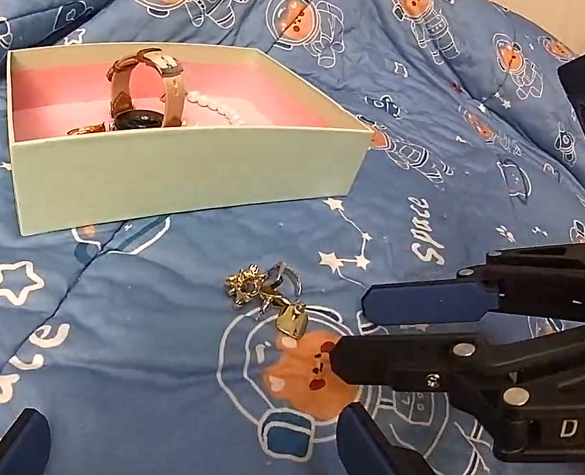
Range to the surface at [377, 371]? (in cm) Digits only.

13.5

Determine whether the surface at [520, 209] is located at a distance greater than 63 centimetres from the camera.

Nope.

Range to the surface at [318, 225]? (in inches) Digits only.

9.3

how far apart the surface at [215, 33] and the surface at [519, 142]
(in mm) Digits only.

471

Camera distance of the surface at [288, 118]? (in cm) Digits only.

31.7

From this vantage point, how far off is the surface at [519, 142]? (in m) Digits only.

0.574

